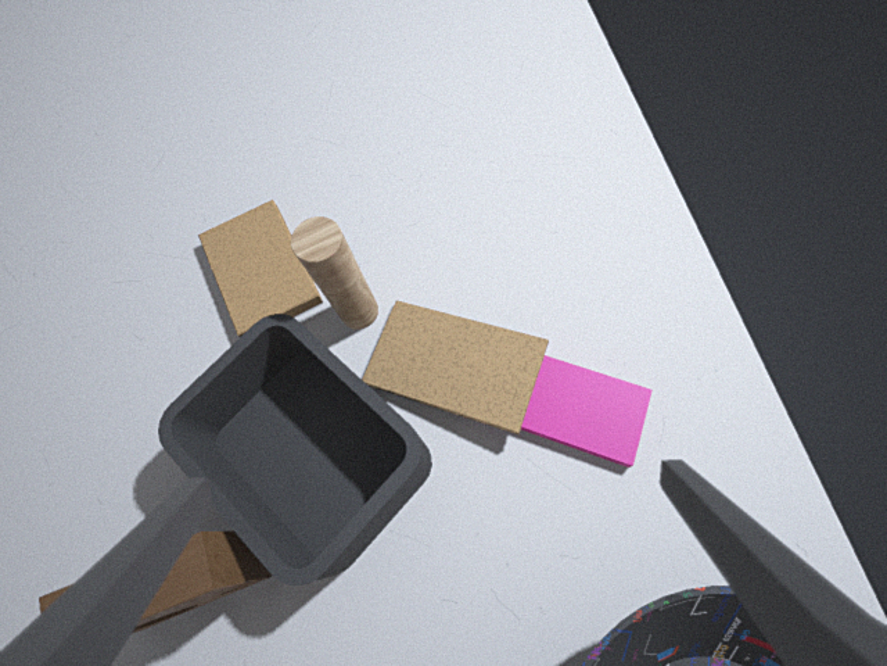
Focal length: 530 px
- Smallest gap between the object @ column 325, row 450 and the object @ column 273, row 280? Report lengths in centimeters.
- 1.9 centimetres
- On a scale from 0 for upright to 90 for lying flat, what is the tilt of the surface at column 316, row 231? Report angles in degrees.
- 90°
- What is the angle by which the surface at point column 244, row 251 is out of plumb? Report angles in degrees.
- 90°
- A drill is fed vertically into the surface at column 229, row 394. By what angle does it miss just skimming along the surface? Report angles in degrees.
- 0°
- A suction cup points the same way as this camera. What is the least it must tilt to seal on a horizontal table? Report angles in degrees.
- 21°
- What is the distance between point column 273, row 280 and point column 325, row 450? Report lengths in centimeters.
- 10.3 centimetres
